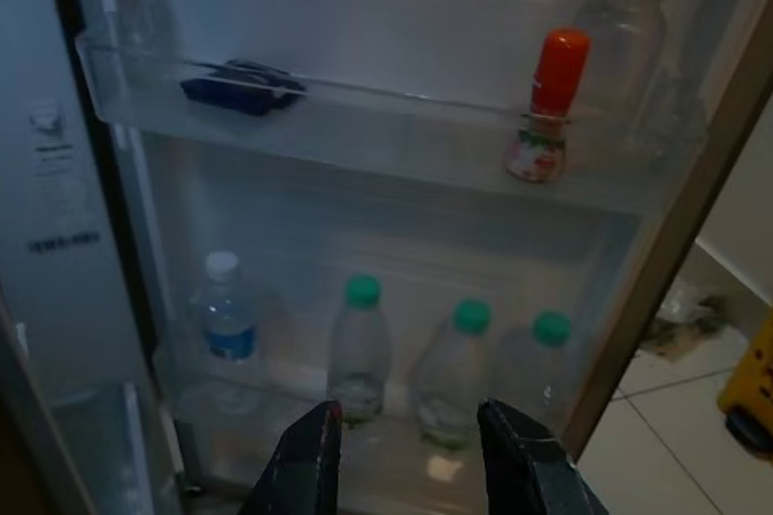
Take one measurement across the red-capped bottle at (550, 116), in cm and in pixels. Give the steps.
Actual size ~ 8.4 cm
Opposite edges: (529, 181), (578, 31)
Size in pixels = sqrt((578 - 529)**2 + (181 - 31)**2) = 158 px
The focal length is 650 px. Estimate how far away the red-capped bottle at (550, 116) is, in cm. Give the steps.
Distance = focal length * actual size / size in pixels = 650 * 8.4 / 158 = 34.6 cm
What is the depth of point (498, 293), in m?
0.541
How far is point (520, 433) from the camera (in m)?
0.092
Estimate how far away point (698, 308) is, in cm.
112.8
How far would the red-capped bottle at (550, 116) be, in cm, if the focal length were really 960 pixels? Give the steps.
Distance = focal length * actual size / size in pixels = 960 * 8.4 / 158 = 51.0 cm
